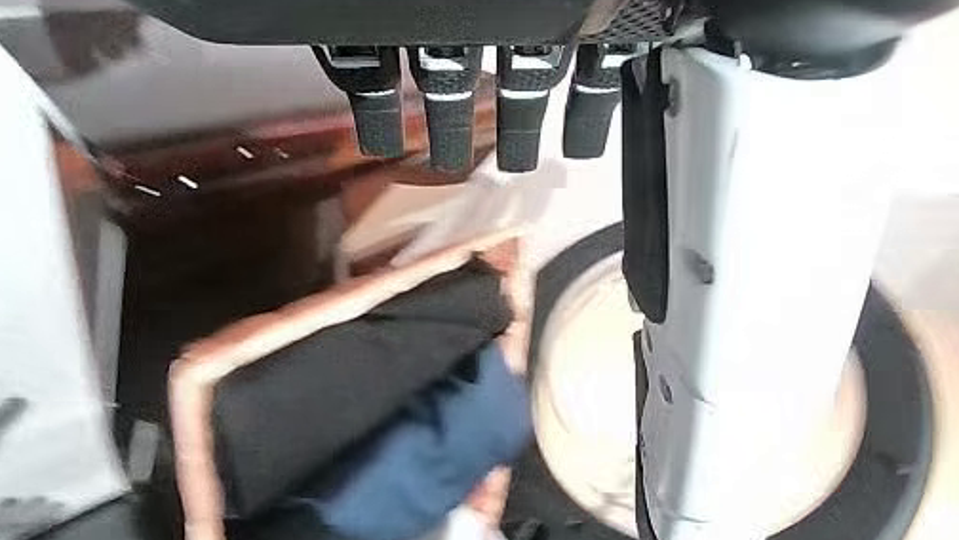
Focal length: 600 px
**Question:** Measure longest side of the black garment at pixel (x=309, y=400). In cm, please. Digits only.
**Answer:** 19.4

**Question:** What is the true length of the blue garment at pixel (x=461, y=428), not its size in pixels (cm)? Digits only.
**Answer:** 16.1

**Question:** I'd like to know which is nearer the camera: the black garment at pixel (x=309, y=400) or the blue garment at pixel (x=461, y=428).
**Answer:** black garment

